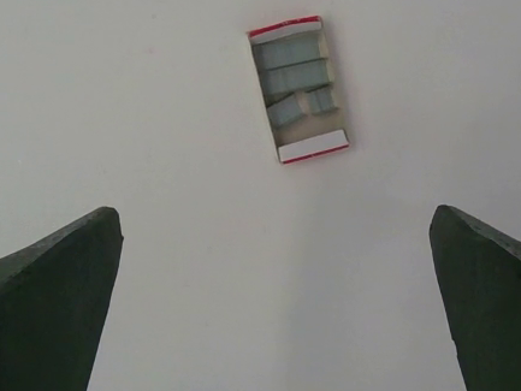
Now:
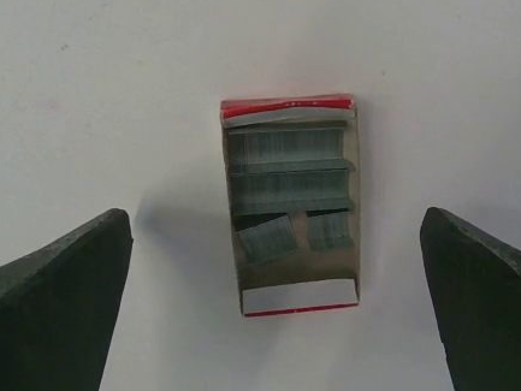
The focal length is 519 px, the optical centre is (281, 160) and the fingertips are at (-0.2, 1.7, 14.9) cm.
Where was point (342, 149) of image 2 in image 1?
[319, 48]
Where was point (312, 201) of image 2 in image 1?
[307, 82]
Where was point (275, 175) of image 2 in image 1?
[284, 69]
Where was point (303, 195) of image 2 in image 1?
[302, 78]
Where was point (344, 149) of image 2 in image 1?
[320, 48]
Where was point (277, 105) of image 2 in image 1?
[277, 25]
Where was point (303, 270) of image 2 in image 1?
[311, 127]
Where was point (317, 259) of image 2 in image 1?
[317, 119]
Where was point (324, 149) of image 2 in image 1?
[308, 48]
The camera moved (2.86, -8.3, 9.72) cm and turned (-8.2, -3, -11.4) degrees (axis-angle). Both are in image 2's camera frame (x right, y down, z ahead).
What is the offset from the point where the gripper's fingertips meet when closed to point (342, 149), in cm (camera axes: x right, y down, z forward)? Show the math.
Same point in image 1: (319, 48)
Lens distortion: small
Corrected for the turn = (319, 48) rotated by (8.2, 3, 11.4) degrees = (379, -20)
Parallax in y = -20 - 149 = -169 px
Pixels from centre = -20 - 160 = -180 px
Depth = (focal length · move down - pixels from centre · move ahead) / parallax = (519 · (-8.3) - (-180) · 9.72) / (-169) = (-4307.7 - (-1749.6)) / (-169) = -2558.1 / (-169) = 15.1 cm
Right of the camera = (x - centre x) · depth / focal length = (342 - 281) · 15.1 / 519 = 1.8 cm
Down from the camera = (y - centre y) · depth / focal length = (149 - 160) · 15.1 / 519 = -0.3 cm
Offset = (right, down, depth) - fingertips = (1.8, -0.3, 15.1) - (-0.2, 1.7, 14.9) = (2.0, -2.0, 0.2) cm
Would closing now pinch that exact spot? no
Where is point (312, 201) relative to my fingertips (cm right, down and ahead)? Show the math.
Same point in image 1: (307, 82)
Lens distortion: small
Corrected for the turn = (307, 82) rotated by (8.2, 3, 11.4) degrees = (359, 14)
Parallax in y = 14 - 201 = -187 px
Pixels from centre = 14 - 160 = -146 px
Depth = (focal length · move down - pixels from centre · move ahead) / parallax = (519 · (-8.3) - (-146) · 9.72) / (-187) = (-4307.7 - (-1419.12)) / (-187) = -2888.58 / (-187) = 15.4 cm
Right of the camera = (x - centre x) · depth / focal length = (312 - 281) · 15.4 / 519 = 0.9 cm
Down from the camera = (y - centre y) · depth / focal length = (201 - 160) · 15.4 / 519 = 1.2 cm
Offset = (right, down, depth) - fingertips = (0.9, 1.2, 15.4) - (-0.2, 1.7, 14.9) = (1.1, -0.5, 0.5) cm
Would closing now pinch that exact spot? maybe
